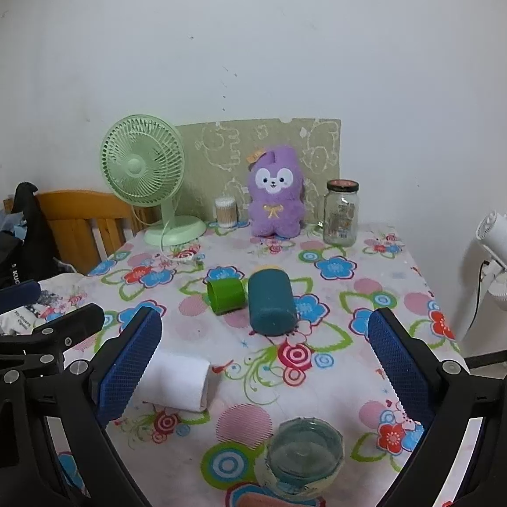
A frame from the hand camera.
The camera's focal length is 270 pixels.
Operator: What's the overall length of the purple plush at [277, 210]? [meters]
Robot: Approximately 0.225 m
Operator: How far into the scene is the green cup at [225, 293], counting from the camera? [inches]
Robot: Approximately 15.6 in
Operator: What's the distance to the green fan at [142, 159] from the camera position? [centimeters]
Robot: Approximately 52.5 cm
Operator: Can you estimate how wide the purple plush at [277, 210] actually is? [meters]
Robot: Approximately 0.128 m
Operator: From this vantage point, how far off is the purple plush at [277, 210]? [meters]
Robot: Approximately 0.639 m
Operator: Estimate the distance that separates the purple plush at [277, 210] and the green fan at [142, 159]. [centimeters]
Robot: Approximately 33.1 cm
